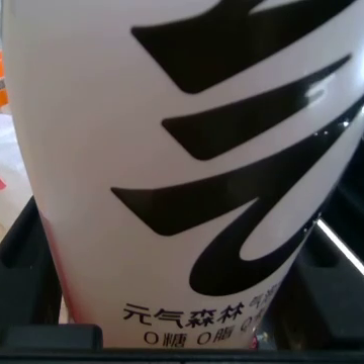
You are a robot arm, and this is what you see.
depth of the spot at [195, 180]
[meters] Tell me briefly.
The spot at [195, 180] has a depth from the camera of 0.06 meters.
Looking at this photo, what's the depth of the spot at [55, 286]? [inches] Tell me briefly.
The spot at [55, 286] sits 3 inches from the camera.
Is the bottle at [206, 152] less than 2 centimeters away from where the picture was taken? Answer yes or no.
No.
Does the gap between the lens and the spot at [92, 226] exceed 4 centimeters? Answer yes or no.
Yes.
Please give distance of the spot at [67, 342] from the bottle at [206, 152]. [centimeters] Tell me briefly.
distance from the spot at [67, 342] to the bottle at [206, 152] is roughly 4 centimeters
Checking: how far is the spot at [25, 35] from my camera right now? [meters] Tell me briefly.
The depth of the spot at [25, 35] is 0.05 meters.
